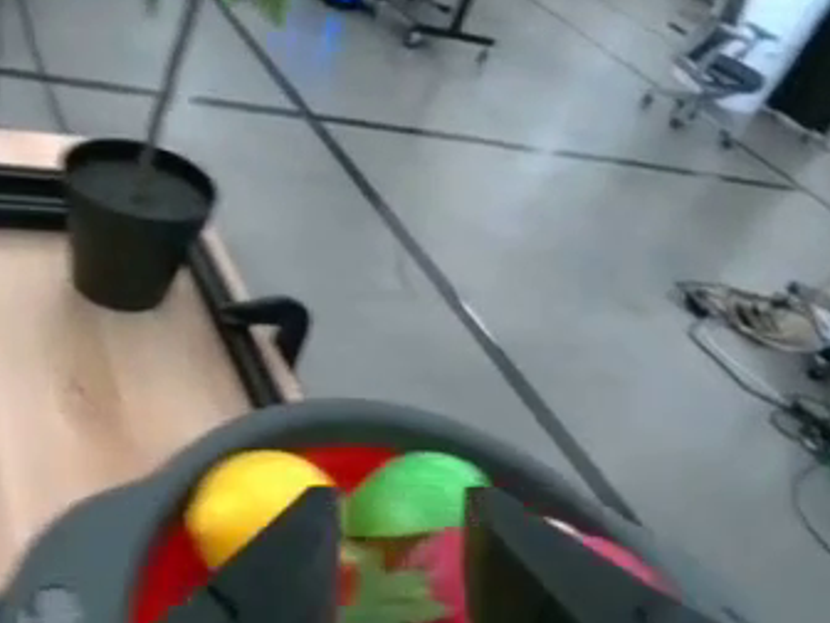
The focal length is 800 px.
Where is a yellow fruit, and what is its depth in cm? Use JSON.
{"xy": [245, 490], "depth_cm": 23.9}
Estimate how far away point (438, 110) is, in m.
4.007
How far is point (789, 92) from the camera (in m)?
5.198
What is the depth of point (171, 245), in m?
0.610
